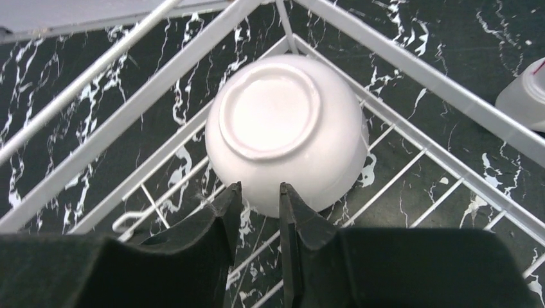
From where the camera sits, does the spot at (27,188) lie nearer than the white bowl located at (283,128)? no
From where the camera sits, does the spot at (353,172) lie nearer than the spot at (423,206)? yes
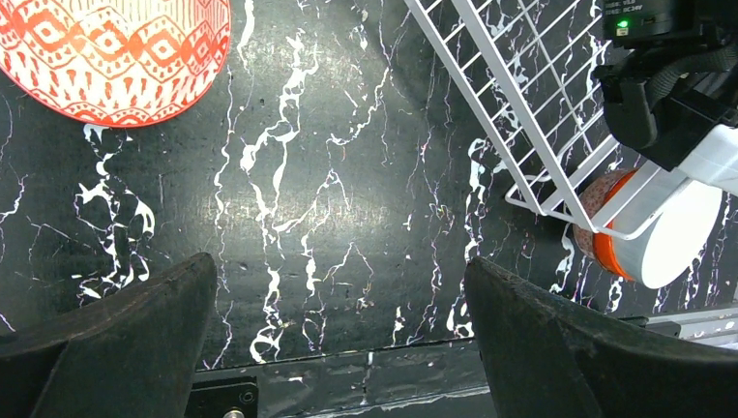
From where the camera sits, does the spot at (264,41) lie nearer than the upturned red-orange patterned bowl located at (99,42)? no
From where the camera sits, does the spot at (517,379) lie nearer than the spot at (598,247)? yes
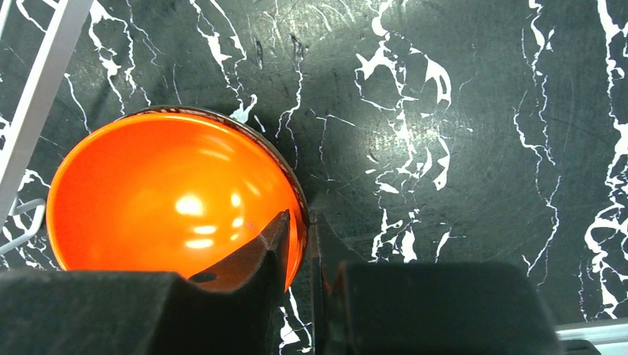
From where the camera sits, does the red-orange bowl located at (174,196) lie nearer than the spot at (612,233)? yes
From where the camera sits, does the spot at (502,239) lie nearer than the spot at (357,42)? no
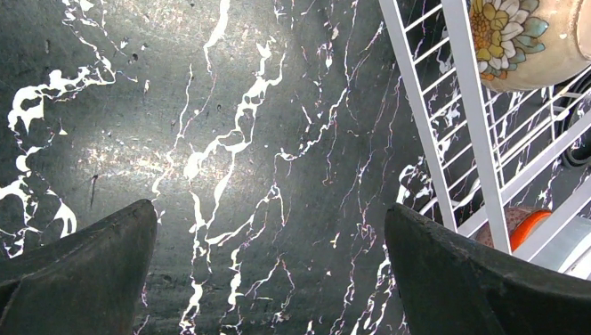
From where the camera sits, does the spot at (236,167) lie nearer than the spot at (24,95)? no
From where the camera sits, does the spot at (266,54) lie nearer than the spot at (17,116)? no
